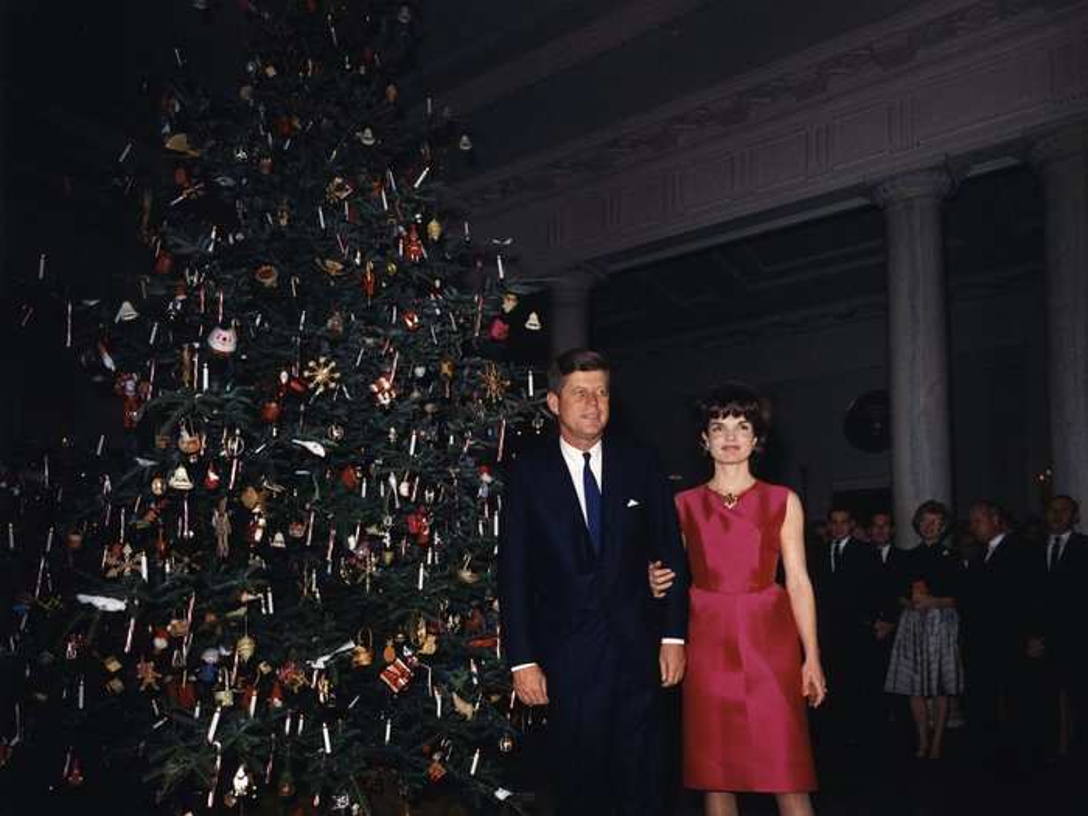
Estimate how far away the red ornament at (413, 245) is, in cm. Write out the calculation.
Edge pixels: (410, 224), (418, 262)
Real size: about 18.6 cm
Apparent size = sqrt((418 - 410)^2 + (262 - 224)^2) = 39 px
Focal length: about 1030 px
Distance = focal length * real size / apparent size = 1030 * 18.6 / 39 = 491.2 cm
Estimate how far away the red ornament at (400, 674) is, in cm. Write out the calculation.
Edge pixels: (415, 657), (386, 686)
Real size: about 16.8 cm
Apparent size = sqrt((415 - 386)^2 + (686 - 657)^2) = 41 px
Distance = focal length * real size / apparent size = 1030 * 16.8 / 41 = 422.0 cm
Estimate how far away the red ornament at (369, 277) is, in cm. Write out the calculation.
Edge pixels: (369, 261), (369, 297)
Real size: about 17.2 cm
Apparent size = 297 - 261 = 36 px
Distance = focal length * real size / apparent size = 1030 * 17.2 / 36 = 492.1 cm
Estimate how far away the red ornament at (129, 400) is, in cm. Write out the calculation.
Edge pixels: (123, 373), (133, 428)
Real size: about 24.6 cm
Apparent size = sqrt((133 - 123)^2 + (428 - 373)^2) = 56 px
Distance = focal length * real size / apparent size = 1030 * 24.6 / 56 = 452.5 cm
